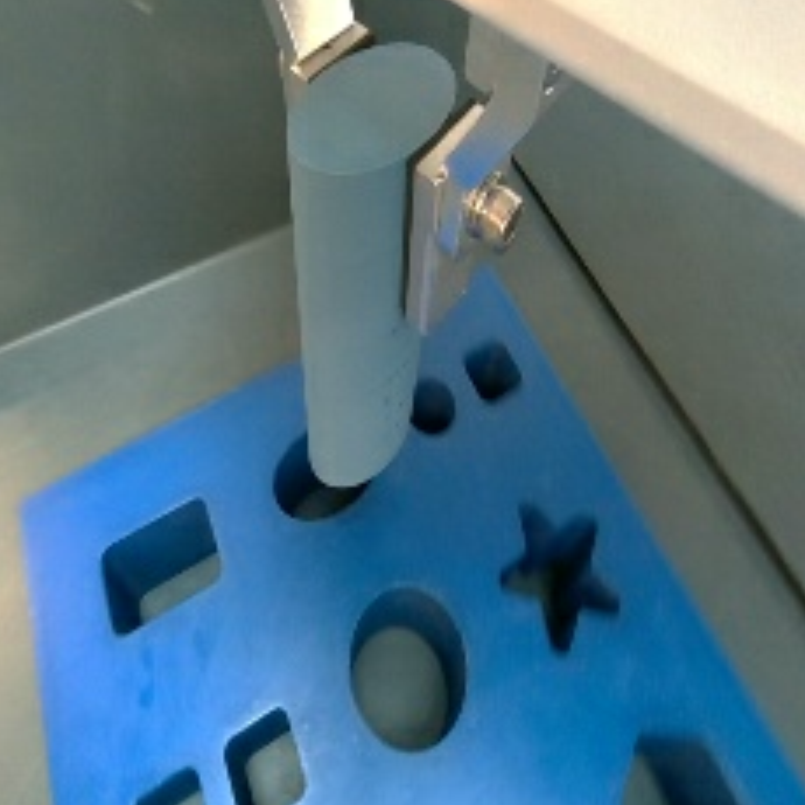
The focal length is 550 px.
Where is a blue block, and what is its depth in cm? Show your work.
Position in the image: (568, 649)
Opposite edges: (26, 542), (652, 542)
Apparent size = 652 − 26 = 626 px
Physical size ≈ 25.0 cm
Distance from the camera = focal length × physical size ÷ apparent size = 550 × 25.0 ÷ 626 = 22.0 cm
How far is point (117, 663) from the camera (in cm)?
19.7
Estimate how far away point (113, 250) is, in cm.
31.6
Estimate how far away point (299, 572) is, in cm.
21.2
